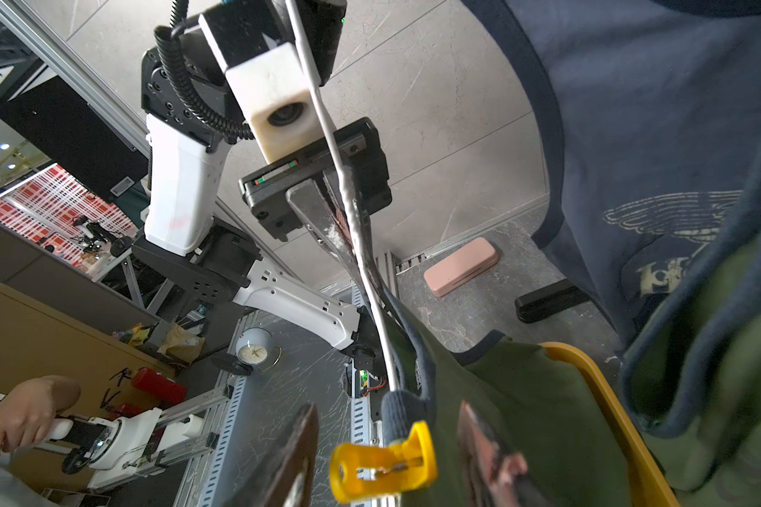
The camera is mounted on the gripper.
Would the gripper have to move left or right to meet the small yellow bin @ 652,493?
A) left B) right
B
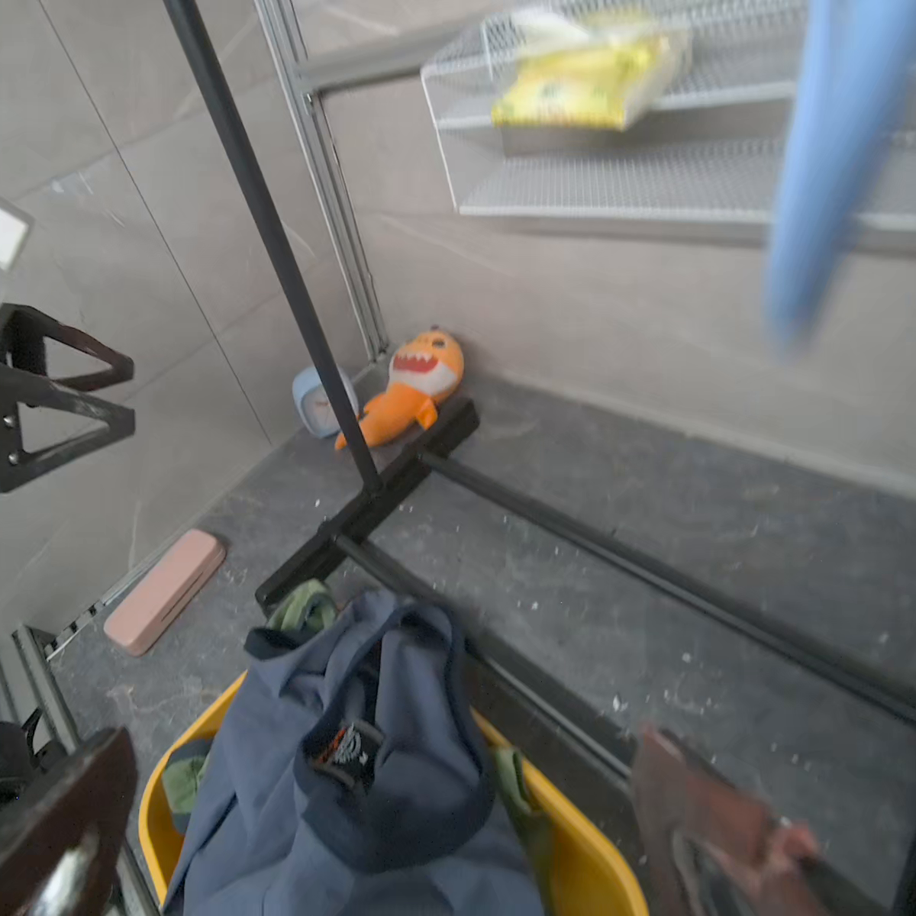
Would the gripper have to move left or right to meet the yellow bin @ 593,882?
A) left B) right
B
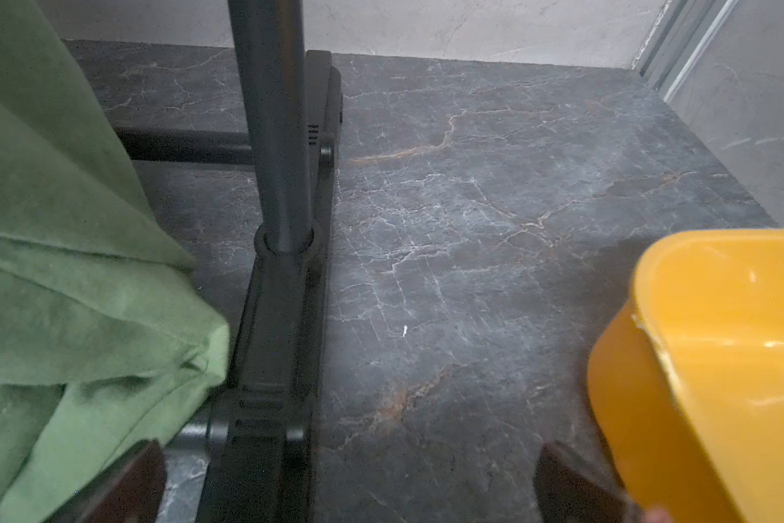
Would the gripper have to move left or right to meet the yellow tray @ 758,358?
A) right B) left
A
